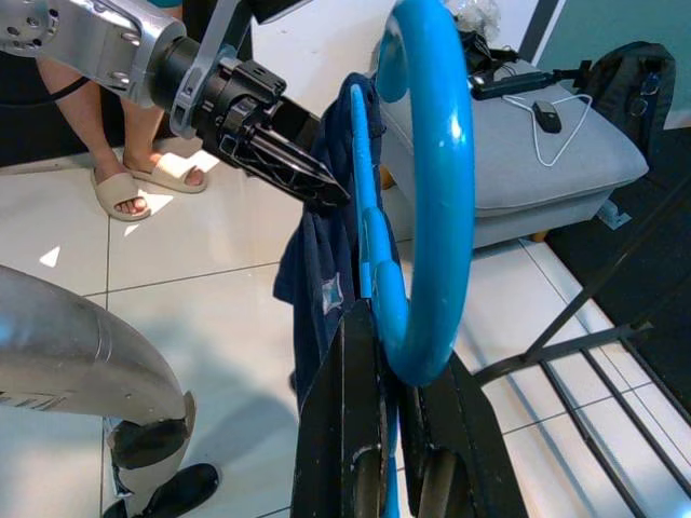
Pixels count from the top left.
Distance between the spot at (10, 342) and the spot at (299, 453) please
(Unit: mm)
323 millimeters.
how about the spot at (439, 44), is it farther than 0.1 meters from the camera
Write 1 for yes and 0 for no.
0
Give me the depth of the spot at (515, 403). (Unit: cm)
93.7 centimeters.
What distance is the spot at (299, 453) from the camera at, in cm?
6.7 centimeters.
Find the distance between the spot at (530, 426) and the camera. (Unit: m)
0.909 meters.
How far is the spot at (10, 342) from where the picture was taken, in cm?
29.7 centimeters.
